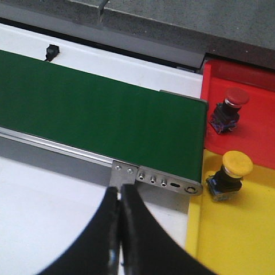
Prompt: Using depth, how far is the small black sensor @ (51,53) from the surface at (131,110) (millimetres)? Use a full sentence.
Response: The direct distance between the small black sensor @ (51,53) and the surface at (131,110) works out to 270 millimetres.

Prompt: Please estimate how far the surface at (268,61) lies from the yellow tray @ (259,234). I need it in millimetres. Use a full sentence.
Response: The yellow tray @ (259,234) lies at a distance from the surface at (268,61) of about 323 millimetres.

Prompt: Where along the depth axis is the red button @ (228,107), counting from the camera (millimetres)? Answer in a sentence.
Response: The distance from the camera to the red button @ (228,107) comes out to 461 millimetres.

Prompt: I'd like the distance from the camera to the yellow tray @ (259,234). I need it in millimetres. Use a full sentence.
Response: The photo places the yellow tray @ (259,234) at a depth of 388 millimetres.

